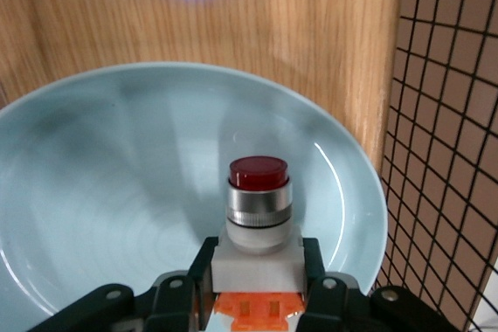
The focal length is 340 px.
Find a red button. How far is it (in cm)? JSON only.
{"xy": [253, 172], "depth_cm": 12.7}
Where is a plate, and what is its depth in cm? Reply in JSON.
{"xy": [117, 154], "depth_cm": 13.7}
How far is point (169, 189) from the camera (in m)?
0.148
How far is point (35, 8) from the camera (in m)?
0.111
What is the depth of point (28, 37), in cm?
11.5
